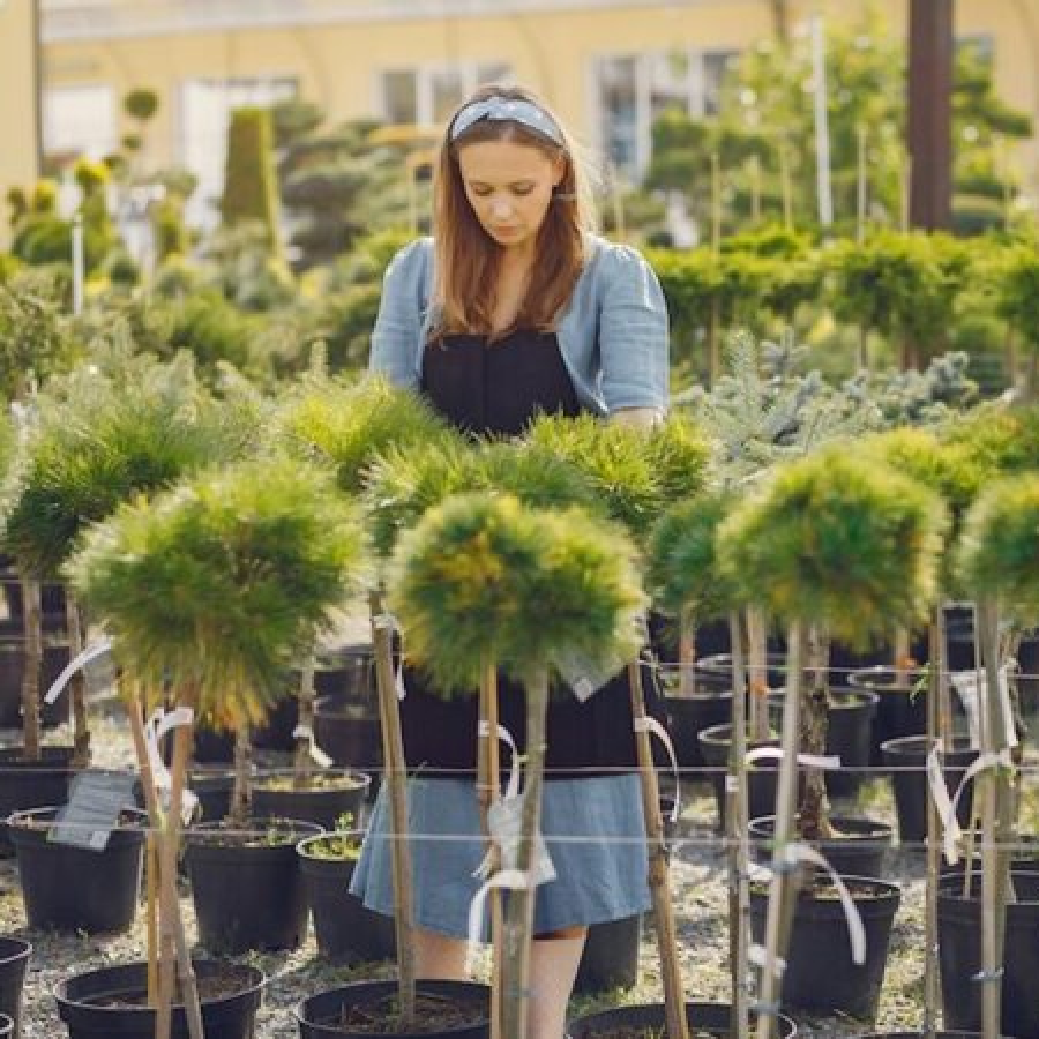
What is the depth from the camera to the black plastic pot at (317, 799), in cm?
582.8
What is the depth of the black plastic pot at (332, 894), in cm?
517.2
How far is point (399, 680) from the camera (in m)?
3.80
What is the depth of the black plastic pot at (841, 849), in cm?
529.7
